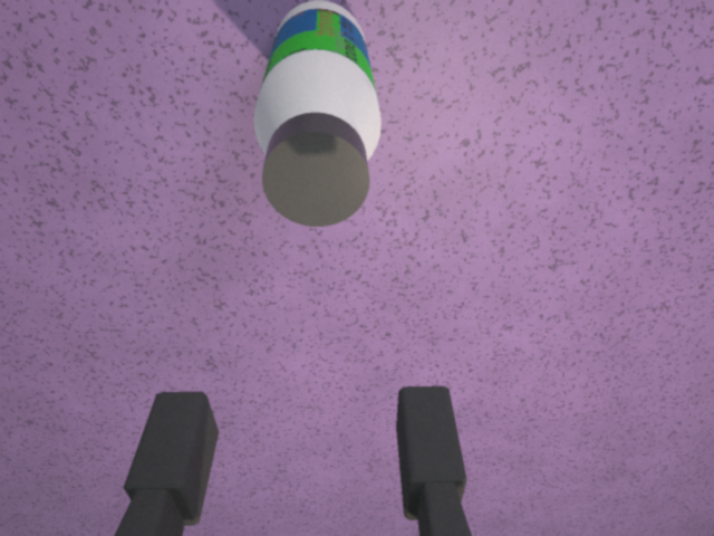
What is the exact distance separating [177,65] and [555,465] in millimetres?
478

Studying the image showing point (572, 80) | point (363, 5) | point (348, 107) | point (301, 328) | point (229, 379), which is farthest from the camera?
point (229, 379)

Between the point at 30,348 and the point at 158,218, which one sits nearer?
the point at 158,218

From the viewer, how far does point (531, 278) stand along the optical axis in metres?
0.329

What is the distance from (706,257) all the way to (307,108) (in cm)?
30.6

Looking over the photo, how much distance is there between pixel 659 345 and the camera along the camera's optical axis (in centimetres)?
38.0

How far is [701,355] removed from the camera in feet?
1.280

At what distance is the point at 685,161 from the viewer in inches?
10.93

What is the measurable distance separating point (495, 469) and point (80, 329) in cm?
39.2

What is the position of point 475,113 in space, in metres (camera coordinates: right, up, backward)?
(0.061, 0.079, -0.254)

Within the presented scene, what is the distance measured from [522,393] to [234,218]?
0.906ft

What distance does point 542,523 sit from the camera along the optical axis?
0.576m

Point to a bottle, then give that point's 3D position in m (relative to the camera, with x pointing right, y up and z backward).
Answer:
(317, 116), at (-0.011, 0.042, -0.137)

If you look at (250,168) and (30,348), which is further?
(30,348)

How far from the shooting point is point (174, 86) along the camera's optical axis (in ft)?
0.782

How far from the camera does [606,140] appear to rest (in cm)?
26.7

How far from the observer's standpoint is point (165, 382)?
1.248ft

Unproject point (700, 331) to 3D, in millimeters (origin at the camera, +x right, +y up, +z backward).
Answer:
(257, -47, -371)
